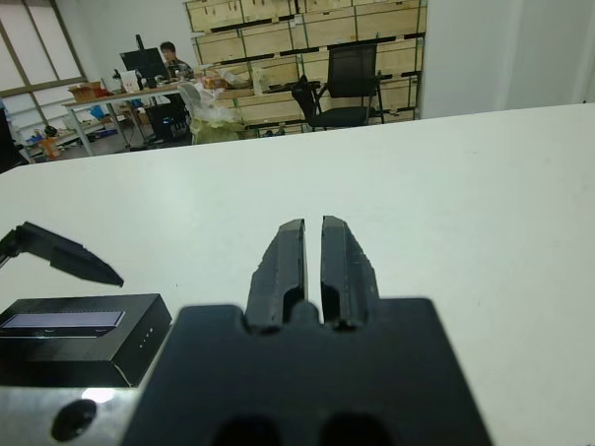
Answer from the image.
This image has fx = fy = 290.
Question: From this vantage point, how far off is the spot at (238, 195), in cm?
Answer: about 39.9cm

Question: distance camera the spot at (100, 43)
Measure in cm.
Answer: about 418.2cm

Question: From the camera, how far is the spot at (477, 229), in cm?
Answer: about 25.5cm

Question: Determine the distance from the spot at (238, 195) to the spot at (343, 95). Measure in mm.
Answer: about 2285mm

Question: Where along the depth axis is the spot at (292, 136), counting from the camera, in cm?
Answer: about 64.0cm

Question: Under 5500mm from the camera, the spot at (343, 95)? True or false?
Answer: true

